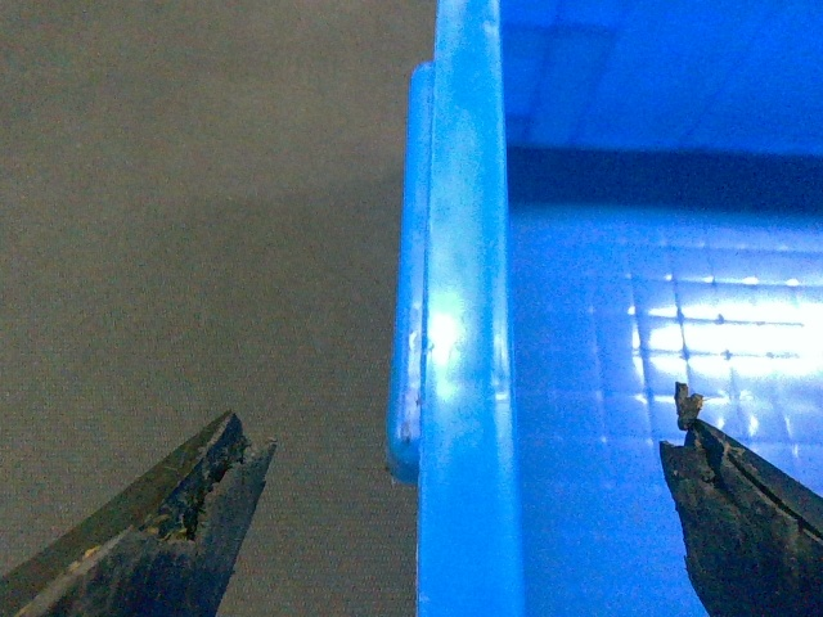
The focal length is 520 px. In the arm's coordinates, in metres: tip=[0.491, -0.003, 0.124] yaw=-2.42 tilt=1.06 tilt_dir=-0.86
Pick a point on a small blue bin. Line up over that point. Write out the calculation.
Small blue bin: pixel (612, 238)
Spot straight below the gripper: (468, 437)
Offset right in the image ≈ 0.098 m
Offset up in the image ≈ 0.152 m
Image right, in the arm's axes = (cos(yaw), sin(yaw)) = (cos(-2.42), sin(-2.42)) = (-0.751, -0.661)
Image up, in the arm's axes = (-sin(yaw), cos(yaw)) = (0.661, -0.751)
Move = offset right × image right + offset up × image up = 0.098 × (-0.751, -0.661) + 0.152 × (0.661, -0.751) = (0.027, -0.179) m
Goal = tip + move = (0.491, -0.003) + (0.027, -0.179) = (0.518, -0.182) m
Distance to move = √(0.027² + (-0.179)²) = 0.181 m
Lined up already (within 0.02 m)? 0.181 ≥ 0.02, so no
